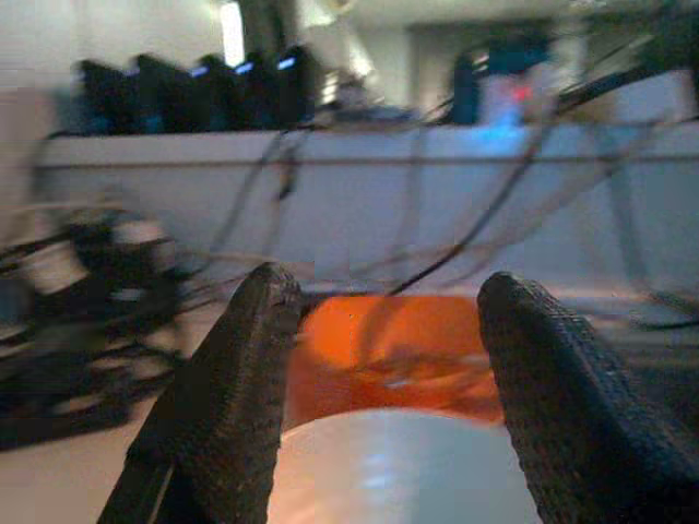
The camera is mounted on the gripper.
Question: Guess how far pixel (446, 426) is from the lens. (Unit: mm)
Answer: Around 229 mm

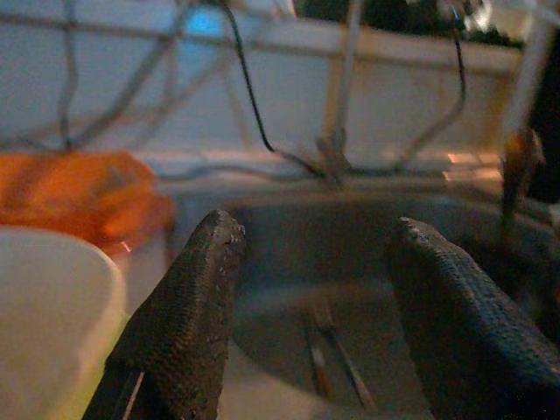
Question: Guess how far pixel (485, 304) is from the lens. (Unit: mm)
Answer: Around 63 mm

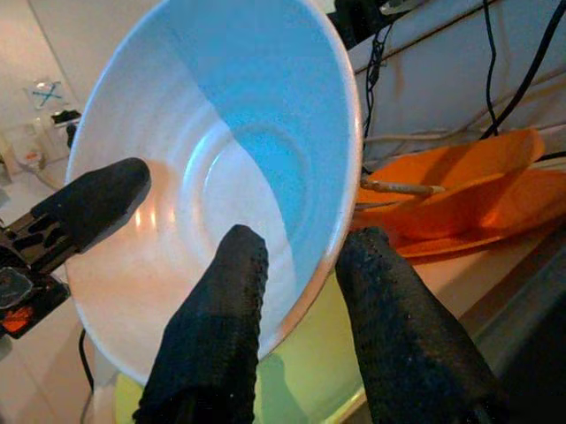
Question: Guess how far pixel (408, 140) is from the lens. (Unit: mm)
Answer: Around 580 mm

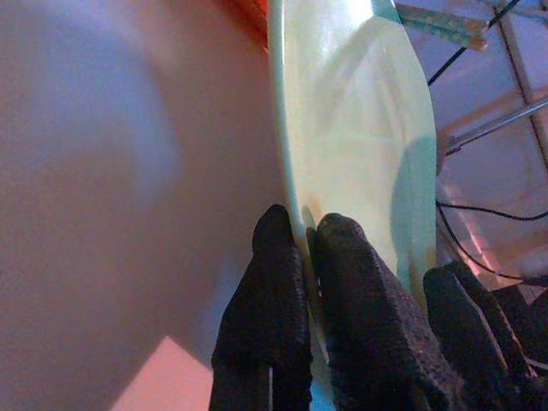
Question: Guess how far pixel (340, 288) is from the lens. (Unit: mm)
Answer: Around 69 mm

